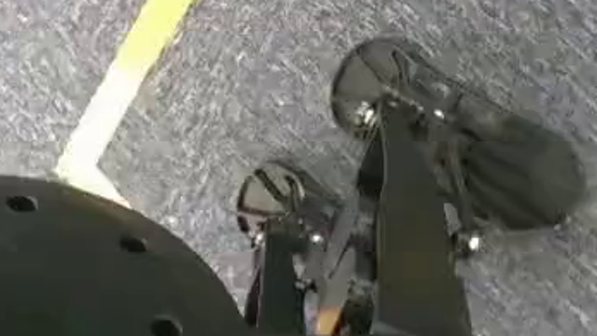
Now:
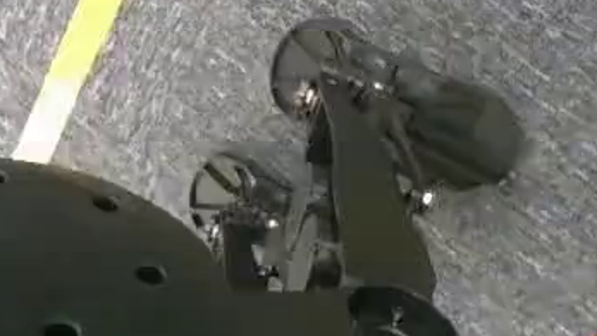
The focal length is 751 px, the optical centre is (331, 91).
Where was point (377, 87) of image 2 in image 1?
[438, 114]
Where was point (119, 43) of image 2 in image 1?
[186, 39]
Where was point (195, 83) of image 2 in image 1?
[255, 87]
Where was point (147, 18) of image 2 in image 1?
[215, 17]
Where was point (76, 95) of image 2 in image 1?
[138, 85]
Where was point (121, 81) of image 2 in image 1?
[183, 77]
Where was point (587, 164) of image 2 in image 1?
out of view
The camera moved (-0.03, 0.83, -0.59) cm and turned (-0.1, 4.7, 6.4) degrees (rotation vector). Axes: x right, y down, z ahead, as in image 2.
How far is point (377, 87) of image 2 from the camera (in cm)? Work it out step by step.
In image 1: (438, 114)
Lens distortion: small
Corrected for the turn = (438, 114) rotated by (0.1, -4.7, -6.4) degrees = (378, 104)
Parallax in y = 104 − 87 = 17 px
Pixels from centre = 104 − 91 = 13 px
Depth = (focal length × move down − pixels from centre × move ahead) / parallax = (751 × 0.83 − 13 × (-0.59)) / 17 = (623.33 − (-7.67)) / 17 = 631 / 17 = 37.1 cm
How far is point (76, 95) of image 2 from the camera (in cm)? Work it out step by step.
In image 1: (138, 85)
Lens distortion: small
Corrected for the turn = (138, 85) rotated by (0.1, -4.7, -6.4) degrees = (71, 109)
Parallax in y = 109 − 95 = 14 px
Pixels from centre = 109 − 91 = 18 px
Depth = (focal length × move down − pixels from centre × move ahead) / parallax = (751 × 0.83 − 18 × (-0.59)) / 14 = (623.33 − (-10.62)) / 14 = 633.95 / 14 = 45.3 cm
